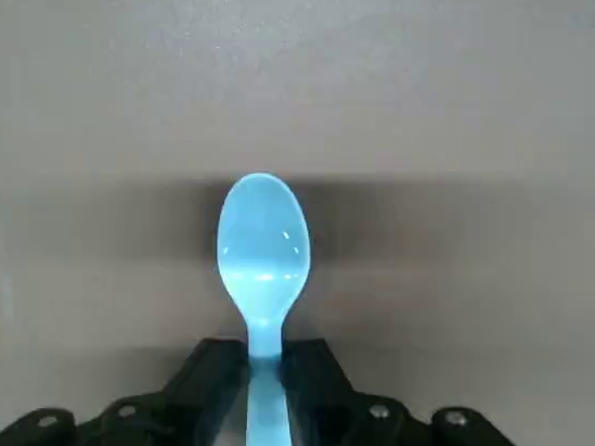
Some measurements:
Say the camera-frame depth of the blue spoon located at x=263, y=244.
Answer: around 14.1 cm
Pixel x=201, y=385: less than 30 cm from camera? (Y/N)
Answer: Y
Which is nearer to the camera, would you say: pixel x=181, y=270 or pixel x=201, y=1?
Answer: pixel x=201, y=1
